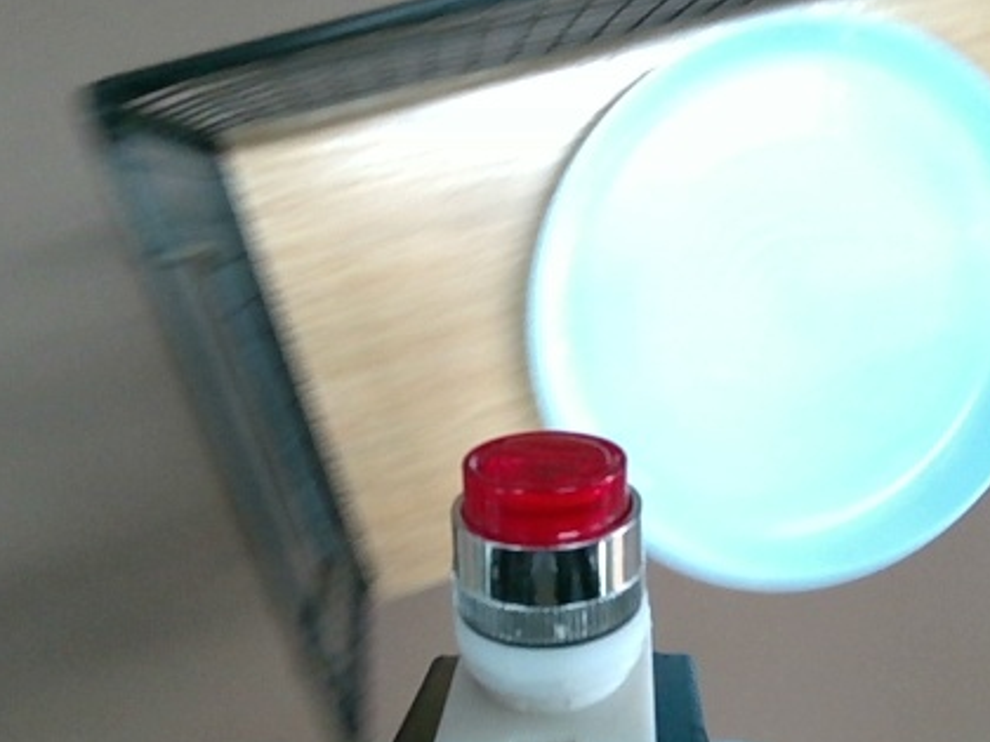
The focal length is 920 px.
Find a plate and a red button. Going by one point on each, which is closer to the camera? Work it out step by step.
Plate: at (797, 272), depth ≈ 31.5 cm
Red button: at (543, 488), depth ≈ 13.6 cm
Compare the depths: 13.6 < 31.5
Closer to the camera: red button
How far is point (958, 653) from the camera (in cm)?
55.8
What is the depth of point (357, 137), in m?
0.28
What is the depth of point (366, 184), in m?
0.28
